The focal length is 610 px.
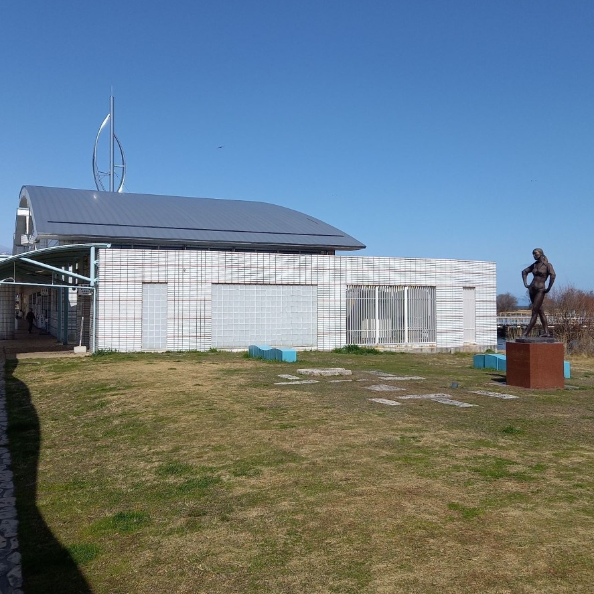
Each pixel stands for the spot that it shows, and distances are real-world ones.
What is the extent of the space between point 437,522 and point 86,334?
2077 centimetres

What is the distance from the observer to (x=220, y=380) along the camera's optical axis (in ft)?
44.7

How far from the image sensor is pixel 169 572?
4377 mm

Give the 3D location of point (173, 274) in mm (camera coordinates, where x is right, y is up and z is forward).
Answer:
(-4267, 762, 21060)

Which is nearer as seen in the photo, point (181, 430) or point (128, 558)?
point (128, 558)

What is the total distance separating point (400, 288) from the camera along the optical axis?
960 inches

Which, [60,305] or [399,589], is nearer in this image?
[399,589]

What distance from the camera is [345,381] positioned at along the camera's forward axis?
44.8ft

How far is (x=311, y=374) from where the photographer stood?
14.9m

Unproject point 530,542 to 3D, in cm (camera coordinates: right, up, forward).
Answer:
(176, -186, 469)

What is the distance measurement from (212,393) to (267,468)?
5259 mm

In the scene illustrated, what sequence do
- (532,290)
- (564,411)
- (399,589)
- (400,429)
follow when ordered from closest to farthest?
(399,589) < (400,429) < (564,411) < (532,290)

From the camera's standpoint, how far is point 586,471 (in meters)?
6.46

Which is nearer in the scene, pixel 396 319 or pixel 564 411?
pixel 564 411

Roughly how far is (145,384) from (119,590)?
9124 mm

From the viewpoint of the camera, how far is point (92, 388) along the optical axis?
1271 cm

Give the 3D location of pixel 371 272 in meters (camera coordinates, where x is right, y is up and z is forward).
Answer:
(2.89, 0.97, 23.83)

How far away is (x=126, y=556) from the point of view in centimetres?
467

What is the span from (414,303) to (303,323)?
4805 millimetres

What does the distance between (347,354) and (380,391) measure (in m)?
9.75

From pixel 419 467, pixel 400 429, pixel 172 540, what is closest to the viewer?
pixel 172 540

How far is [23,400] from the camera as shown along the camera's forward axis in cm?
1185

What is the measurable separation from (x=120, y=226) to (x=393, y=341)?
40.4 feet
